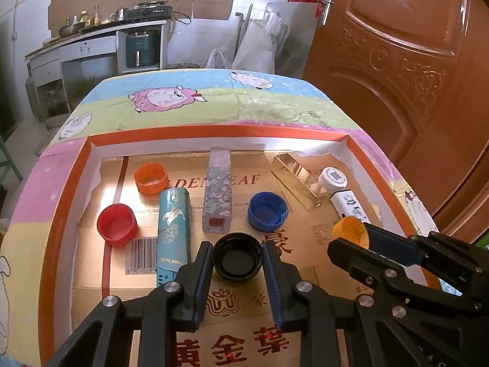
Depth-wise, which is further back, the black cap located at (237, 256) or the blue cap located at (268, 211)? blue cap
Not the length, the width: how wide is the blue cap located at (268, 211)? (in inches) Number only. 1.2
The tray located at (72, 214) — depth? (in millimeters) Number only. 125
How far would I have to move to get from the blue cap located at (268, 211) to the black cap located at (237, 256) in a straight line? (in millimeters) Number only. 49
